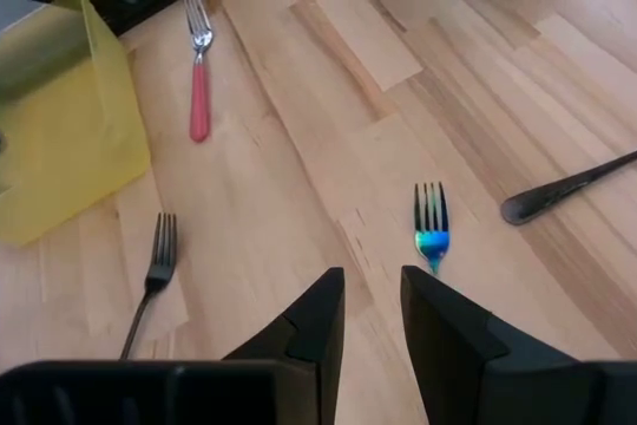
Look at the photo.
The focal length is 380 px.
<question>Listing them right to left as the camera sees them, which should I name first, the blue iridescent fork seen at (431,213) or the dark grey fork seen at (161,270)? Answer in JSON.</question>
<answer>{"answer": "the blue iridescent fork"}</answer>
<question>Which is nearer to bumping into the bottom border of the picture: the red handle or the blue iridescent fork seen at (431,213)? Answer in JSON.</question>
<answer>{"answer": "the blue iridescent fork"}</answer>
<question>Which direction, right or left as seen by the camera, moves the red handle horizontally farther from the blue iridescent fork seen at (431,213)? Answer in JSON.</question>
<answer>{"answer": "left"}</answer>
<question>Going from the bottom of the image toward the top, which do you get to later: the red handle or the blue iridescent fork seen at (431,213)? Answer in JSON.</question>
<answer>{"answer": "the red handle"}</answer>
<question>To move the red-handled fork seen at (199,28) toward the middle of the image, do I slide it left or right? Answer in JSON.</question>
<answer>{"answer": "right"}</answer>
